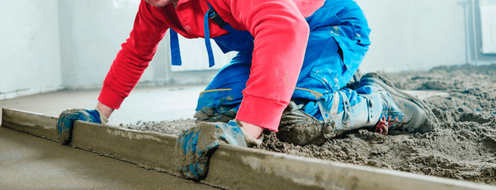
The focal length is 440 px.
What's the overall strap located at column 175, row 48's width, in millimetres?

about 31mm

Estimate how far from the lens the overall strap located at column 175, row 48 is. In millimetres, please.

about 1648mm

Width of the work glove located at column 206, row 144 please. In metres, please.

about 0.113m

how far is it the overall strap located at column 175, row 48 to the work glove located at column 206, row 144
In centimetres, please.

about 68.5cm

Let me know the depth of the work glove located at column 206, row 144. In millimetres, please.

about 1055mm

